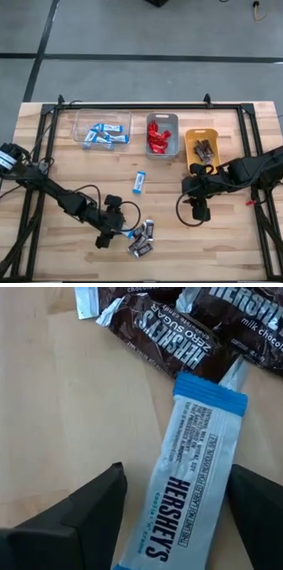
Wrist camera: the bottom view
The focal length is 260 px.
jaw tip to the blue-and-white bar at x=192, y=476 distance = 0.010 metres
